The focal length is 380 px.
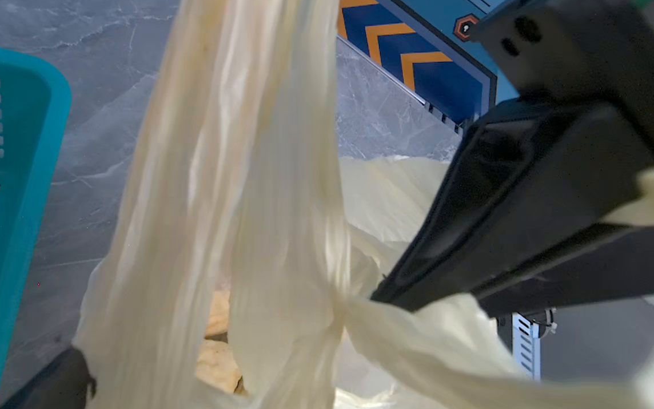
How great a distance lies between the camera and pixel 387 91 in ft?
2.125

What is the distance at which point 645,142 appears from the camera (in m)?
0.101

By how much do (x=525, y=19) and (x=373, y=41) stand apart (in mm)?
659

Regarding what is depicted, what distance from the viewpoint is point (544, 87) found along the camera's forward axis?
0.389 ft

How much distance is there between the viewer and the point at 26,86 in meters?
0.248

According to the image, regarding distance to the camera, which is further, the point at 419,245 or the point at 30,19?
the point at 30,19

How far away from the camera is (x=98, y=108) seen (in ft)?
1.198

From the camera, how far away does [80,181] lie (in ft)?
1.083

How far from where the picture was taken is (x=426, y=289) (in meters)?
0.122

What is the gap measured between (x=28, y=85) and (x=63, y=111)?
0.124 ft

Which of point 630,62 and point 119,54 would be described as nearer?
point 630,62

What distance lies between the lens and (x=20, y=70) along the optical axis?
0.787ft

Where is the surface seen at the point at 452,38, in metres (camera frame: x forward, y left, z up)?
(0.677, -0.215, 0.274)

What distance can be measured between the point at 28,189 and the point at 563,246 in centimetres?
26.5

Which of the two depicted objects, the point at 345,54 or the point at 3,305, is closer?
the point at 3,305

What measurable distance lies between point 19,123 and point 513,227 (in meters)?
0.335

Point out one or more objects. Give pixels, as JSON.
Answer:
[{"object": "handle", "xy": [261, 80]}]

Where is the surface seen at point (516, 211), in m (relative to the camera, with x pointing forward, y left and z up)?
(0.110, -0.049, -0.001)
